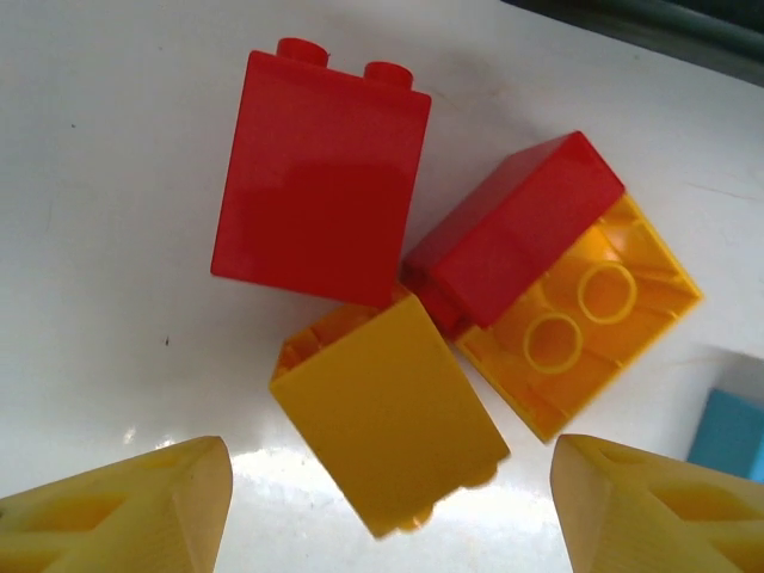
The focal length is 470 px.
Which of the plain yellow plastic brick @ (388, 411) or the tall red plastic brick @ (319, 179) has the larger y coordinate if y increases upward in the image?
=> the tall red plastic brick
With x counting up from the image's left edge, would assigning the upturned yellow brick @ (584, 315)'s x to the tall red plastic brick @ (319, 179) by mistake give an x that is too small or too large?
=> too large
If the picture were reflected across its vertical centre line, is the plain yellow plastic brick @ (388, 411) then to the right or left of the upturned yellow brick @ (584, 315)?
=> right
